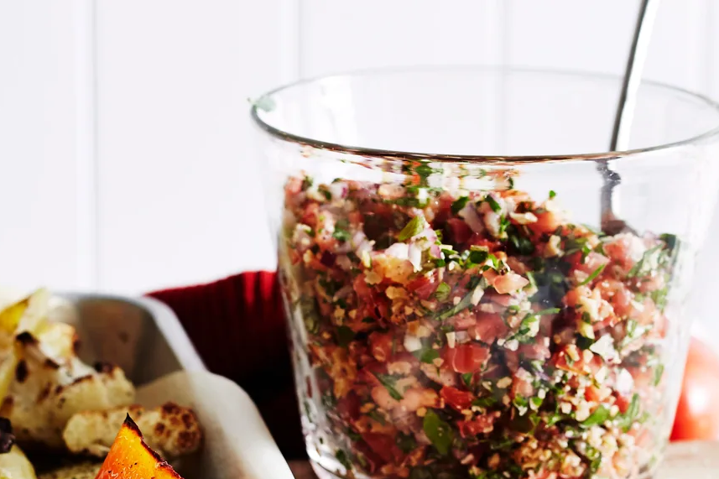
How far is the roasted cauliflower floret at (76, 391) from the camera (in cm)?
55.6
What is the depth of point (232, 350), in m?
0.63
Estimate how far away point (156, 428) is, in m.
0.54
